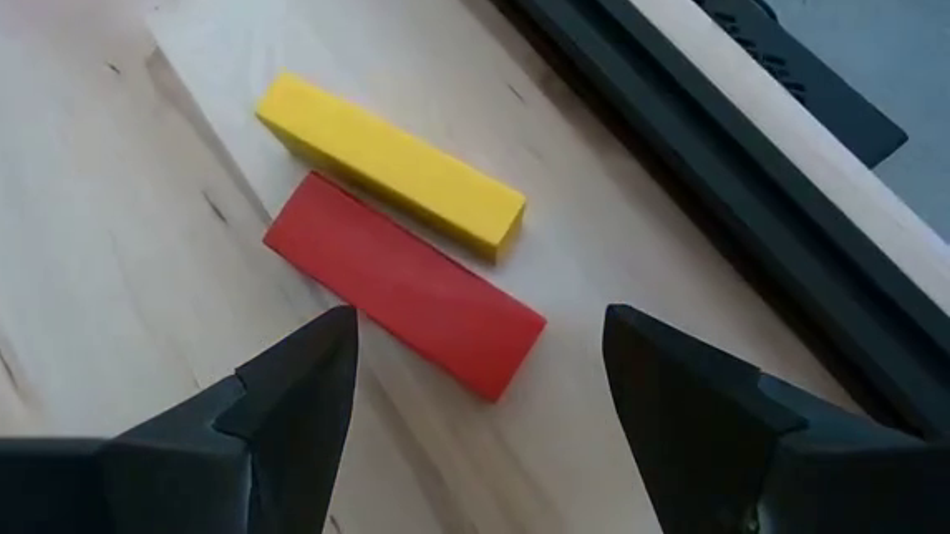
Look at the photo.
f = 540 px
> How big is the sideways gap from the hand to the red block seen at (x=405, y=305), and which way?
1.6 centimetres left
> how much do i slide the jaws over and up or down so they're lined up on the black frame rail
5.2 centimetres right; 3.6 centimetres up
> I need the approach-axis distance from the fingertips to the yellow block seen at (x=392, y=165).
3.7 centimetres
> From the jaws, how far left or right is the yellow block seen at (x=392, y=165)?
1.9 centimetres left
> How far is the red block seen at (x=405, y=305) from where the picture was taken?
13.7 centimetres
> distance camera the black frame rail
13.9 centimetres
